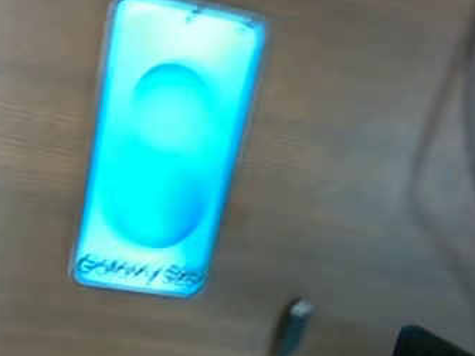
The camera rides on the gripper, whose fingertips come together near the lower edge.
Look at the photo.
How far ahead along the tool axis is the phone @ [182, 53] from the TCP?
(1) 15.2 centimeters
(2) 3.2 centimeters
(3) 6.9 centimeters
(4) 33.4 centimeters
1
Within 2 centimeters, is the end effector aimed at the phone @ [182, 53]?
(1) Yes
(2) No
2
